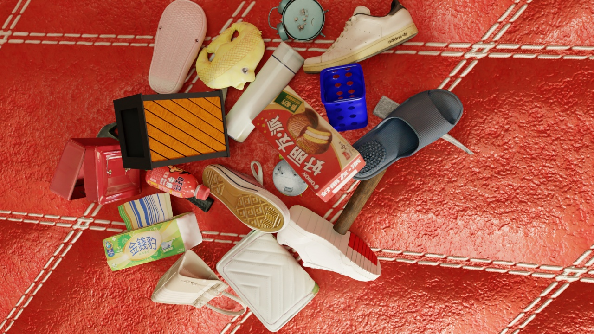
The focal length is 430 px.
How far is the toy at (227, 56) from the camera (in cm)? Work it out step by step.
Edges: (198, 55), (263, 55)
Actual span across the line of sight ≈ 13.9 cm
Span in pixels = 263 − 198 = 65 px
Depth = focal length × actual span ÷ span in pixels = 430 × 13.9 ÷ 65 = 92.0 cm
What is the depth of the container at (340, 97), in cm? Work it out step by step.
Edges: (343, 65), (343, 131)
Actual span across the line of sight ≈ 13.3 cm
Span in pixels = 131 − 65 = 66 px
Depth = focal length × actual span ÷ span in pixels = 430 × 13.3 ÷ 66 = 86.7 cm
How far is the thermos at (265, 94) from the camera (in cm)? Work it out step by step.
Edges: (295, 50), (228, 135)
Actual span across the line of sight ≈ 23.5 cm
Span in pixels = √((295 − 228)² + (135 − 50)²) = 108 px
Depth = focal length × actual span ÷ span in pixels = 430 × 23.5 ÷ 108 = 93.6 cm
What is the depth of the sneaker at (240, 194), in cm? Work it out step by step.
Edges: (206, 166), (282, 229)
Actual span across the line of sight ≈ 21.7 cm
Span in pixels = √((282 − 206)² + (229 − 166)²) = 99 px
Depth = focal length × actual span ÷ span in pixels = 430 × 21.7 ÷ 99 = 94.3 cm
